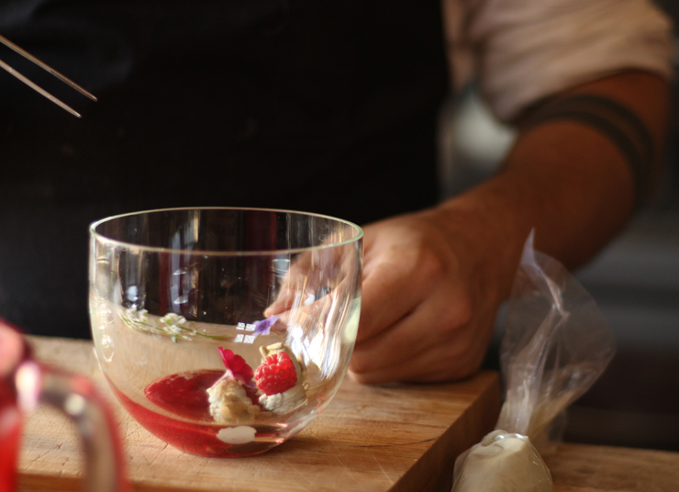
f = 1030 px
How far off is pixel [555, 312] from whoever took this picture? around 0.559 metres
How far does the camera sit from the dessert in glass seen at [224, 320]? around 0.466 metres
What's nearer the camera in this picture, pixel [390, 374] or the raspberry seen at [276, 374]? the raspberry seen at [276, 374]
Quick one: depth of the glass bowl rim seen at [223, 252]? around 0.428 metres
Depth estimate for pixel [186, 298], please. around 0.453 metres
